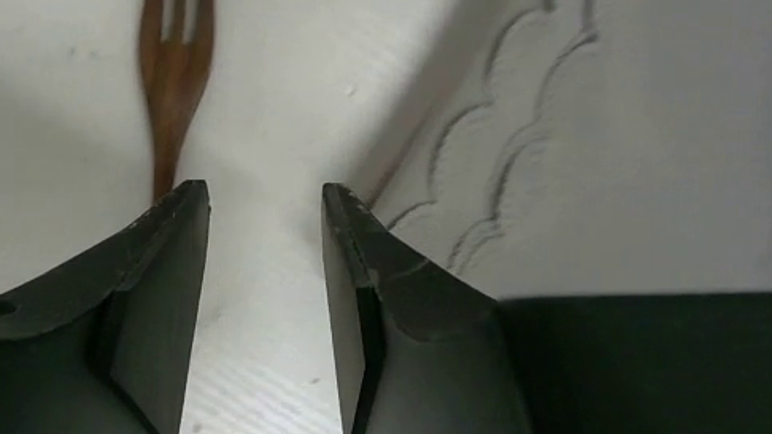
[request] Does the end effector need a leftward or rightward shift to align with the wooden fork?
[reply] left
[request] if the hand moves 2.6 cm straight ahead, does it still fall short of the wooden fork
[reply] yes
